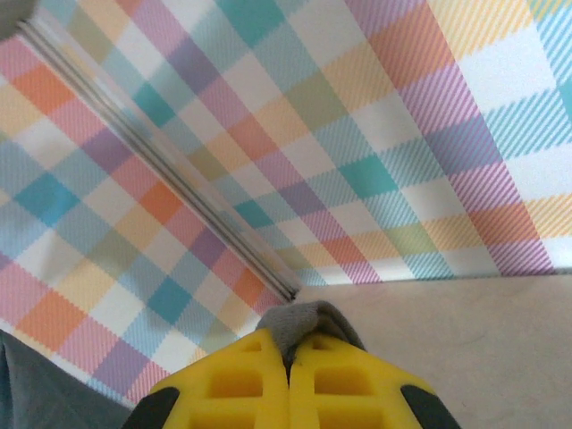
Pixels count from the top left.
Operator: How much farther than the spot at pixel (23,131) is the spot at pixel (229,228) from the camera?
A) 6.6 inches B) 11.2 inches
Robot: B
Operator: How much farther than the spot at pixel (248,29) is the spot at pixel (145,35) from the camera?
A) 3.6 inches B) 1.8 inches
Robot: A
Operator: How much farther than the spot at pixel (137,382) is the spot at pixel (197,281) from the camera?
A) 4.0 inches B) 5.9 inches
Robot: B
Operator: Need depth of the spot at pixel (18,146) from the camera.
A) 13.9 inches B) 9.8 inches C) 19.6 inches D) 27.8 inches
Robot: D
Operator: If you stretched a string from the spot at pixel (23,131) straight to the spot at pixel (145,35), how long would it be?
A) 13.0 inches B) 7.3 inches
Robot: A
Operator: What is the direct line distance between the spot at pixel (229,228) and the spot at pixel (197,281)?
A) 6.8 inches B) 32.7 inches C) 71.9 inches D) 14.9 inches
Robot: A
